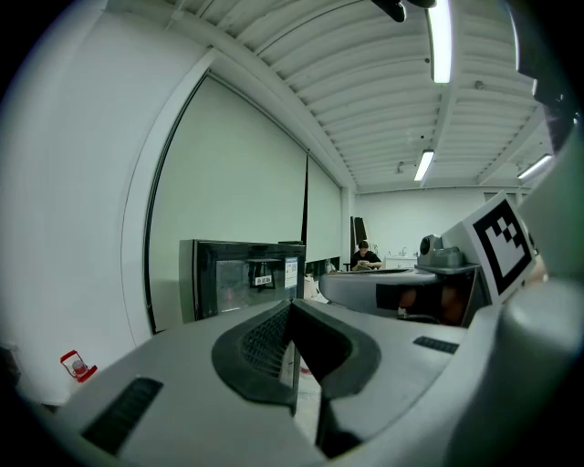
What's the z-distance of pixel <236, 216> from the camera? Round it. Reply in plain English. Maybe 1.1 meters.
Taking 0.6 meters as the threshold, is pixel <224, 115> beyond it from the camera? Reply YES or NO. YES.
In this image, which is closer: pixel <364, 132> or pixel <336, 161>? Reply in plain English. Pixel <364, 132> is nearer the lens.
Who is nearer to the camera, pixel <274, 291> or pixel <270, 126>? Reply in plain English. Pixel <274, 291>.
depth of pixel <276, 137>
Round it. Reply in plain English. 1.6 meters, roughly.
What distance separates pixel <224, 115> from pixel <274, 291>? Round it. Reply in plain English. Somewhere around 1.5 meters.
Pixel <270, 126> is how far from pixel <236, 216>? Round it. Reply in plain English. That's roughly 1.2 meters.
